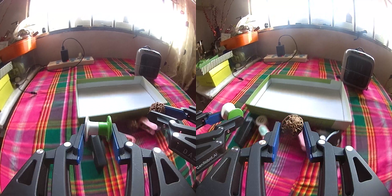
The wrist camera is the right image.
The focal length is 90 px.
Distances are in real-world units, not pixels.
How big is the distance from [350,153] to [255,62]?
642mm

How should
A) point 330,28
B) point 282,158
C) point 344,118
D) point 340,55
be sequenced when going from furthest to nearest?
1. point 340,55
2. point 330,28
3. point 344,118
4. point 282,158

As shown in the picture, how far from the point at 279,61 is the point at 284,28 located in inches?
9.83

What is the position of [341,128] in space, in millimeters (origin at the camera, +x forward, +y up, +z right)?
(173, -65, 102)

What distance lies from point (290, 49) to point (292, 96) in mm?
432

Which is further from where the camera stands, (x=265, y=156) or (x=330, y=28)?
(x=330, y=28)

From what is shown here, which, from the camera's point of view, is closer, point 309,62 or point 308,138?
point 308,138

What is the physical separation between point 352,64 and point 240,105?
0.38 metres

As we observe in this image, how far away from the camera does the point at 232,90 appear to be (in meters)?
0.31

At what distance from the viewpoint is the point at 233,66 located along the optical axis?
519 millimetres

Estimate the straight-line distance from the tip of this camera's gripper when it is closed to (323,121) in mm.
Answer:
73

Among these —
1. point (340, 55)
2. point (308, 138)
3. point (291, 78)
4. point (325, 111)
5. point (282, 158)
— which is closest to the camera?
point (308, 138)

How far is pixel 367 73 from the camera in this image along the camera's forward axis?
228 mm

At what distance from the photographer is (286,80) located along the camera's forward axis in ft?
0.99

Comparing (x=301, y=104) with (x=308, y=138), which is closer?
(x=308, y=138)

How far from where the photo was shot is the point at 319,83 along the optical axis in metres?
0.28

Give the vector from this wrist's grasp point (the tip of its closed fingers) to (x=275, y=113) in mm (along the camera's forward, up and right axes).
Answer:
(63, 7, -34)

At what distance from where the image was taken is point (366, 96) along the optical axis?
0.25 meters

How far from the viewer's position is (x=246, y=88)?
0.32 metres

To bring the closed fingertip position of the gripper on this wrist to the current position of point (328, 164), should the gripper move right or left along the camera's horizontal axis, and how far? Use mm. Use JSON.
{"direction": "right", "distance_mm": 28}

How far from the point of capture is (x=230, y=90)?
31.3cm

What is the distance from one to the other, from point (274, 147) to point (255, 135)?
131 mm

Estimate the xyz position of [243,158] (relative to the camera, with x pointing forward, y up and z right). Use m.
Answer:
(0.059, -0.052, -0.043)

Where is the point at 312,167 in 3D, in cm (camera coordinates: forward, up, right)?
(12.7, -12.1, 3.4)

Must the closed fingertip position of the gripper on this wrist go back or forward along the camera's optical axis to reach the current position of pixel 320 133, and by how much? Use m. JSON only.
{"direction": "forward", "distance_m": 0.036}

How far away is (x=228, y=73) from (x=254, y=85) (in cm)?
27.6

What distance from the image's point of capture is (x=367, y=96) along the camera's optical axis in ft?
0.84
